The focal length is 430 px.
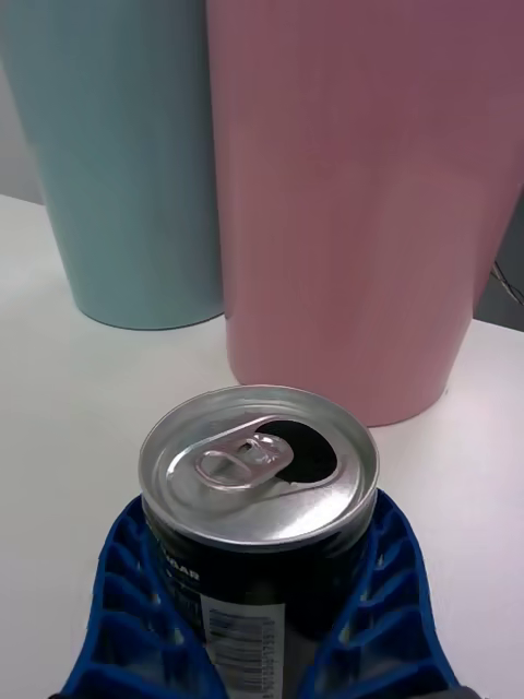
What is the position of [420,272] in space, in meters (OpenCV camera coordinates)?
(0.069, -0.034, 0.181)

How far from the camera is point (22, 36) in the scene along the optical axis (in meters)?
0.211

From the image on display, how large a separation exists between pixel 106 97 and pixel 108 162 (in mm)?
33

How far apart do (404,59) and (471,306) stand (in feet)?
0.410

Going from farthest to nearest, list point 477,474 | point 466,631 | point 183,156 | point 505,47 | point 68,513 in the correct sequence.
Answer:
point 183,156
point 477,474
point 68,513
point 466,631
point 505,47

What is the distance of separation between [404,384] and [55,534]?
183 millimetres

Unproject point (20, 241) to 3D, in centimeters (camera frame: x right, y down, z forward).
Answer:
(-24.7, -11.5, 44.3)

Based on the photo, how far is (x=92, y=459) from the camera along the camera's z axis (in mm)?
222

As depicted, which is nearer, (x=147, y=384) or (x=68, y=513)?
(x=68, y=513)

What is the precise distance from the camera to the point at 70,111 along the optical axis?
0.227 metres

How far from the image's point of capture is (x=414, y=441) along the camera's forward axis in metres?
0.235

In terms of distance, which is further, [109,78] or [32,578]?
[109,78]

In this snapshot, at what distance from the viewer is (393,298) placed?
0.619 feet

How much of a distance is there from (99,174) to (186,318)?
0.112m

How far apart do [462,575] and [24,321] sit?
1.063 feet

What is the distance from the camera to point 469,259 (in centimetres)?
18.7

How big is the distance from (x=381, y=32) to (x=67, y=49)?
16.2 centimetres

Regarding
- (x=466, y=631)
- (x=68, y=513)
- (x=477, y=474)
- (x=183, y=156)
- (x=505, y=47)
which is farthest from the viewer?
(x=183, y=156)

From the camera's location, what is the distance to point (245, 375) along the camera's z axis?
259mm

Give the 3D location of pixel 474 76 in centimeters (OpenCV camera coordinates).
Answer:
(7.0, -8.9, 13.7)

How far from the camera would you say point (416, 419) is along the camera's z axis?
0.248 m

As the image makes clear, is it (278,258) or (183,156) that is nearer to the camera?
(278,258)

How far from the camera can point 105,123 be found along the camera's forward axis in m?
0.229
